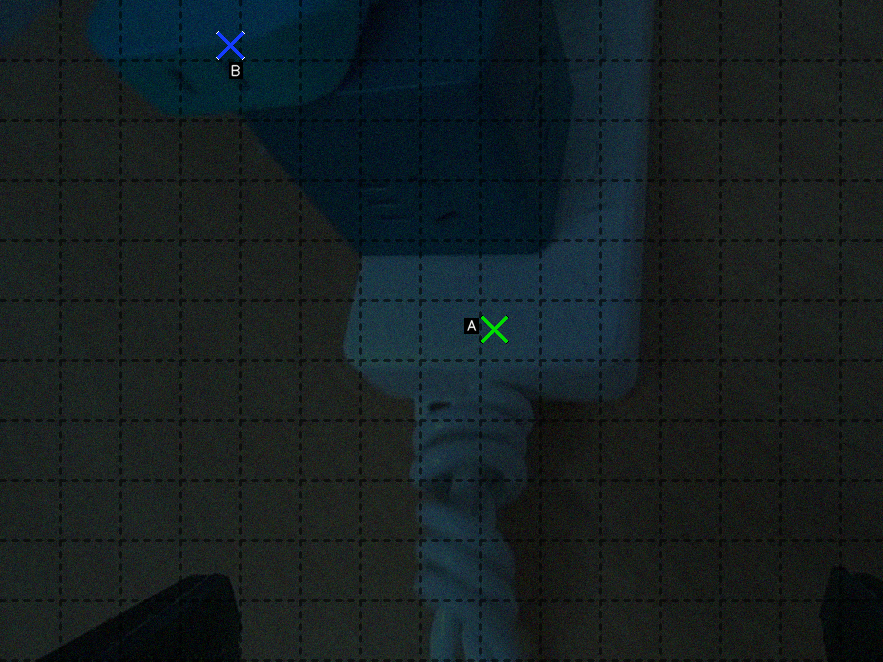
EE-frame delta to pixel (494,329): 0.3 inches to the left, 0.4 inches up, 3.3 inches forward.
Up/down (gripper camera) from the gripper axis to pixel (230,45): Up.
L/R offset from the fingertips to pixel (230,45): 2.1 inches to the left.
